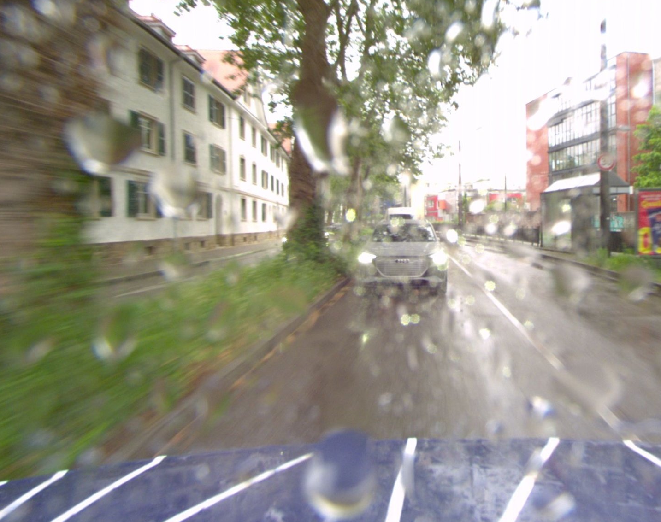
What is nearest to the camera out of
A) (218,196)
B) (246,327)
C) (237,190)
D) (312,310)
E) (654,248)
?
(246,327)

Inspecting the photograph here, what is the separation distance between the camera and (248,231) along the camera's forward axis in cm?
3306

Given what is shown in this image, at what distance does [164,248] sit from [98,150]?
18546 mm

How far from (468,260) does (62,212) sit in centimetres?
1523

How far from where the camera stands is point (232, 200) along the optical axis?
29.9m

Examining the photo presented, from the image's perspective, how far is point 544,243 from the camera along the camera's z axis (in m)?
18.0

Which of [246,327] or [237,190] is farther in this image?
[237,190]

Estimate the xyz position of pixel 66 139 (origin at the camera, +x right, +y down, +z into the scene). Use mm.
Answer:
(-1922, -928, 3552)

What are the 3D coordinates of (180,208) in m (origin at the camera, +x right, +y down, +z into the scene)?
(-7.20, -2.73, 22.86)

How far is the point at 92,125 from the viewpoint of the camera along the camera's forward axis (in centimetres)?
386

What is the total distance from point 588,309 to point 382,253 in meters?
4.13

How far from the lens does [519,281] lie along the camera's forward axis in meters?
10.8

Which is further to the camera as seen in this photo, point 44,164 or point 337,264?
point 337,264

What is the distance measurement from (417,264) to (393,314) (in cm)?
128

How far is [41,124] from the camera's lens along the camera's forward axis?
3393mm

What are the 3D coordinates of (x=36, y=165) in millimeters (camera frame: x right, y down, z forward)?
(-2063, -708, 3487)

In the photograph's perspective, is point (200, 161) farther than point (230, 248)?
No

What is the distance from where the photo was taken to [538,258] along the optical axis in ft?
54.9

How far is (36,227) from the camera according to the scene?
3577 mm

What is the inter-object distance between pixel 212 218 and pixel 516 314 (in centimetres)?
2207

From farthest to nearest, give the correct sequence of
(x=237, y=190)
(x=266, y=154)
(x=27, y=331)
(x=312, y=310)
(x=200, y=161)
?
(x=266, y=154), (x=237, y=190), (x=200, y=161), (x=312, y=310), (x=27, y=331)

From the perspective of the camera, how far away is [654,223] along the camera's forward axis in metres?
9.56

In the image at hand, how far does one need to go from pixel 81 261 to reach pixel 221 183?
25.1m
